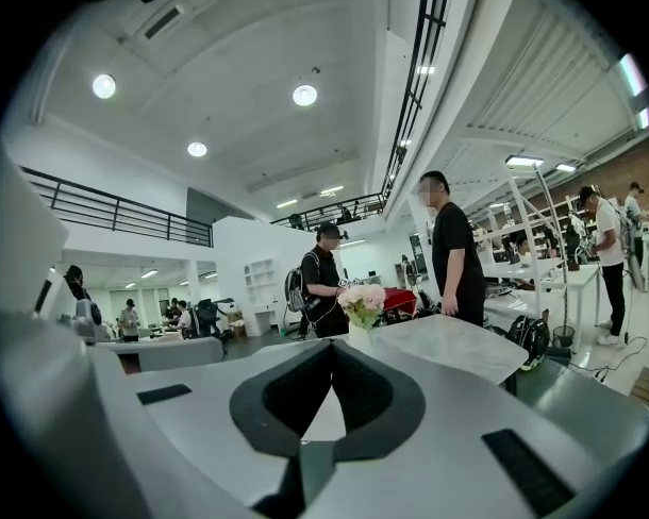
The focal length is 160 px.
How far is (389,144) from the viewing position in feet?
14.684

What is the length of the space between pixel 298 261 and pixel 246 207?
5186 millimetres

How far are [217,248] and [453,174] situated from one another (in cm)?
676.9

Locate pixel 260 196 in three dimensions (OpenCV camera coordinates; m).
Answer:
(-3.319, -3.248, 7.671)

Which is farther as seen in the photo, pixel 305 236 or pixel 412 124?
pixel 305 236

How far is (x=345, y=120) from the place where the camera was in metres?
4.443

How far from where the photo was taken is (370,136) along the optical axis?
4.460m

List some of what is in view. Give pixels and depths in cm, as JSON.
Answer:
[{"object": "flowers", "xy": [363, 303], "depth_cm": 47.5}]

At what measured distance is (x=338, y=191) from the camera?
8506 millimetres

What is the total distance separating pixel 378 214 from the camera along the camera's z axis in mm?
5419

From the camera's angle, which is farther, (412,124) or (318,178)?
(318,178)

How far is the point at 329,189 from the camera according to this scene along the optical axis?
8.137 m

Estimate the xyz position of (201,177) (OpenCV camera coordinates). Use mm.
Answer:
(-4606, -3072, 4821)

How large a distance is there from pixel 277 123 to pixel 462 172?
5.379 metres

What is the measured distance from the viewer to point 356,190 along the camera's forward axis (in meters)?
8.672

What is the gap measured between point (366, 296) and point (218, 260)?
5451 mm

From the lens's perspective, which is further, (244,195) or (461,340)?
(244,195)

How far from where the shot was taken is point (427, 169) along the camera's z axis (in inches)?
79.73
